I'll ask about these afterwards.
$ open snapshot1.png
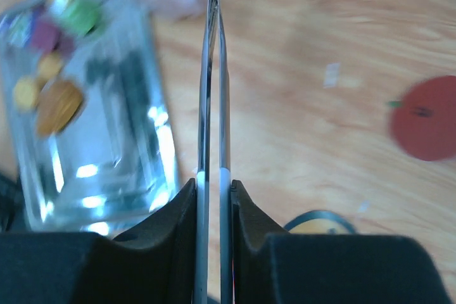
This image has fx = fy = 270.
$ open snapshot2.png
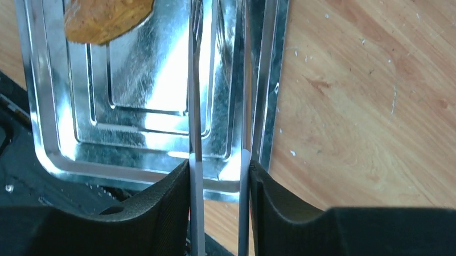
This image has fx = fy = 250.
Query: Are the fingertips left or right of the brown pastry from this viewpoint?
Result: Right
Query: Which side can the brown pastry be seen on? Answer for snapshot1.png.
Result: Left
